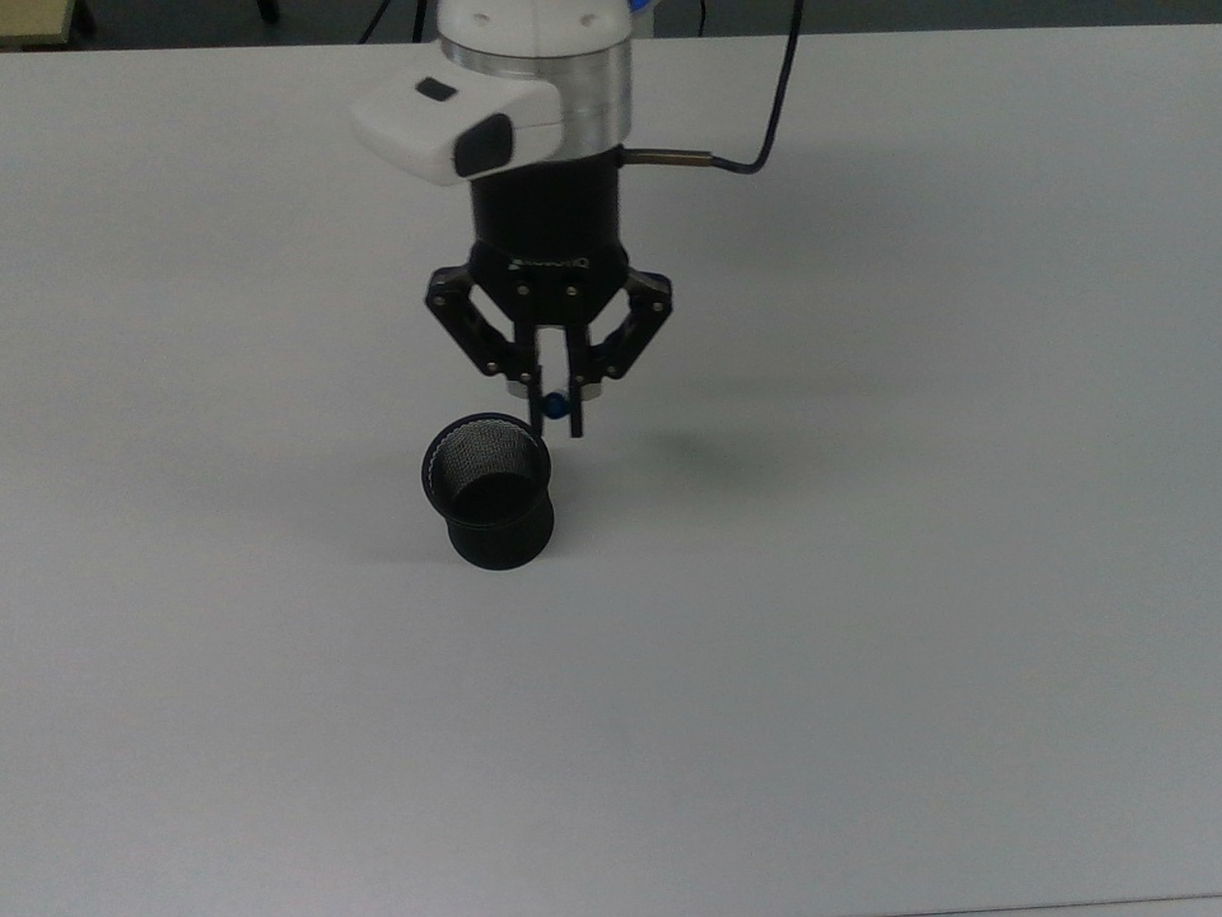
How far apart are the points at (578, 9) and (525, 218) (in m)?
0.101
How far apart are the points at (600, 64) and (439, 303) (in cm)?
16.2
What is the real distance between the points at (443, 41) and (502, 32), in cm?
3.8
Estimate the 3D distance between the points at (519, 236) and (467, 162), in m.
0.064
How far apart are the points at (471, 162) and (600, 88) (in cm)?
6.8
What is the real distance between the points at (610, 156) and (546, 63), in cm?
6.9
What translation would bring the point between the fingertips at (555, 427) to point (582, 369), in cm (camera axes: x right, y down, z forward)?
1.9, -3.0, -4.0
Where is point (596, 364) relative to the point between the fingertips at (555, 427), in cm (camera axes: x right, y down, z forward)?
2.6, -3.3, -3.5
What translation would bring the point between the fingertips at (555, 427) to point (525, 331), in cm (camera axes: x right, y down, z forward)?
-1.0, -4.9, -6.0
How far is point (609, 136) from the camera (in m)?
0.523
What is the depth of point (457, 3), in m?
0.487
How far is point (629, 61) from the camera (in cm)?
51.9
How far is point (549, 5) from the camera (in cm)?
47.6
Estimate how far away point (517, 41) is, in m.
0.481
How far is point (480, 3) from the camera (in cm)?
47.9
